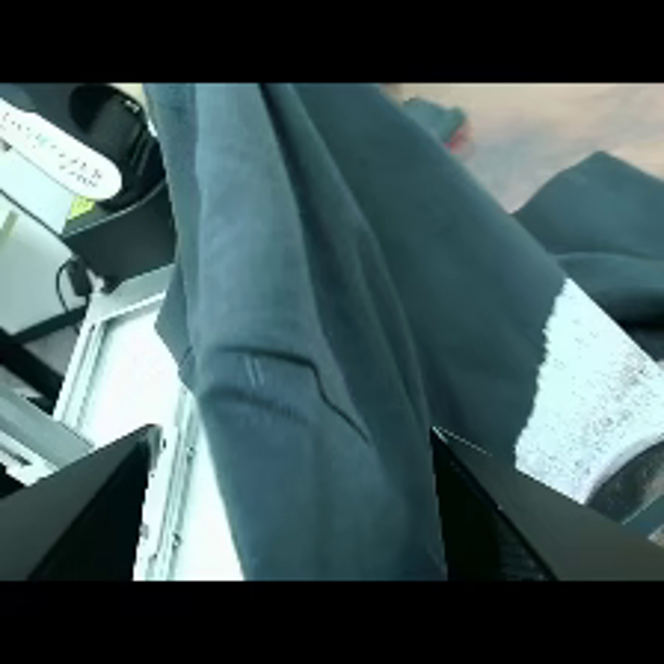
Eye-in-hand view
Please tell me the depth of the point at [105, 173] as seen from the camera. (Unit: centimetres)
Answer: 59.3 centimetres
Depth to the point at [626, 203], please. (Unit: centimetres)
Answer: 44.5 centimetres
Order the point at [63, 460] and the point at [123, 102] by distance to the camera: which is closest?
Answer: the point at [63, 460]
What's the depth of the point at [84, 265] in this frame? (Unit: centimetres)
Answer: 67.5 centimetres
Find the depth of the point at [105, 179]. (Unit: centimetres)
Answer: 59.5 centimetres
How far does the camera sit from the point at [632, 200]? (Unit: centimetres)
Answer: 44.5 centimetres
How much distance lies between the point at [63, 460] and the point at [626, 203], point to point? (Unit: centimetres)
Answer: 40.1 centimetres
